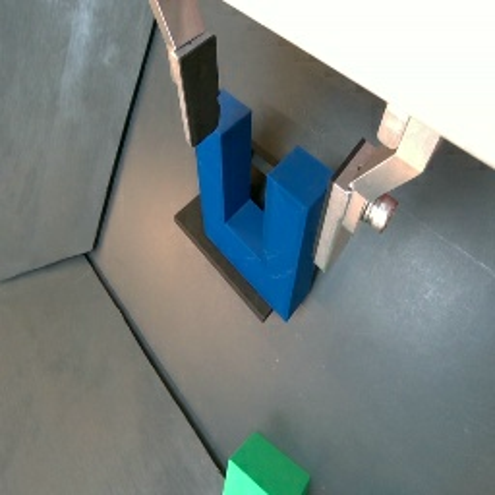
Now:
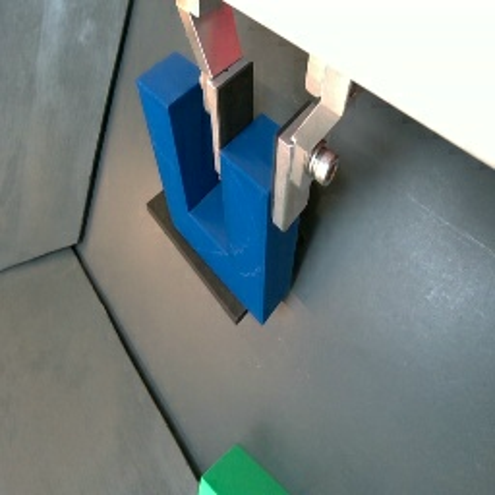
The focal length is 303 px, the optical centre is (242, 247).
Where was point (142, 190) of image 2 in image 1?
[161, 202]
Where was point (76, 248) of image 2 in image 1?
[89, 256]
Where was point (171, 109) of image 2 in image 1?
[222, 137]
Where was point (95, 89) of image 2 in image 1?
[116, 107]
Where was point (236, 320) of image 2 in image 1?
[263, 318]
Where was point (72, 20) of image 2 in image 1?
[97, 43]
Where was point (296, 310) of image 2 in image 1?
[312, 309]
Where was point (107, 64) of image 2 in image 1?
[128, 85]
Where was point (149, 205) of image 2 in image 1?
[177, 217]
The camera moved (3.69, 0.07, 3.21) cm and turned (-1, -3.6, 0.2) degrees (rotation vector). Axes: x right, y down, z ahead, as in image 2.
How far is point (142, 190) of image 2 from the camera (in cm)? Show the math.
In image 1: (161, 202)
Lens distortion: small, but non-square pixels can throw off triangulation
Depth by eye ≈ 33.0 cm
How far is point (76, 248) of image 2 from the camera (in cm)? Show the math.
In image 1: (89, 256)
Lens distortion: small
With the camera's turn undone = (89, 256) rotated by (1, 3.6, -0.2) degrees = (112, 251)
Disparity in x = 112 - 76 = 36 px
Pixels from centre = 112 - 242 = -130 px
Depth = (focal length * move right - pixels from centre * move ahead) / disparity = (303 * 3.69 - (-130) * 3.21) / 36 = (1118.07 - (-417.3)) / 36 = 1535.37 / 36 = 42.6 cm
